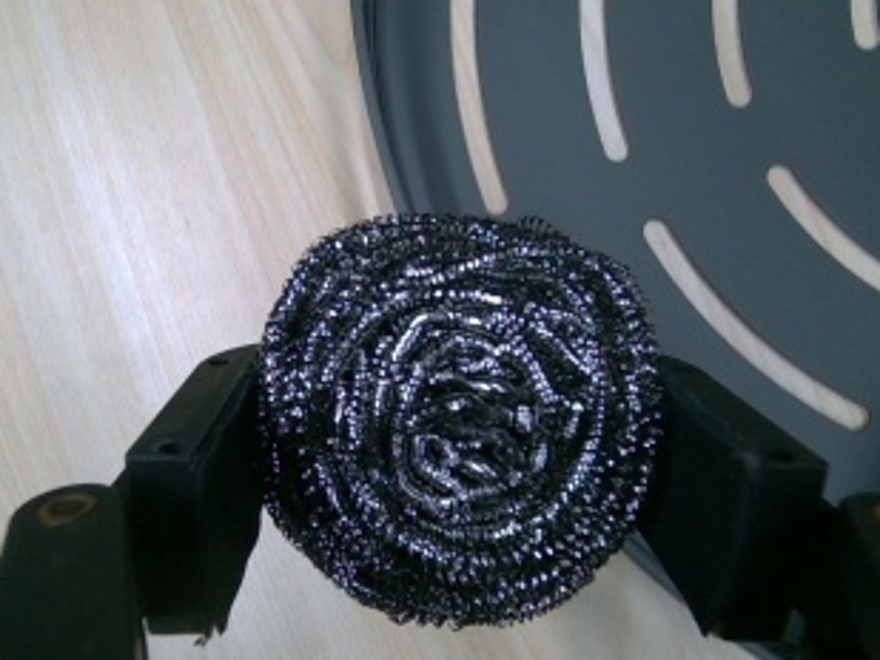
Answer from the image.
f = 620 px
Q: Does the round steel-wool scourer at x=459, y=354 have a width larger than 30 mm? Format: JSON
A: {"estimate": true}
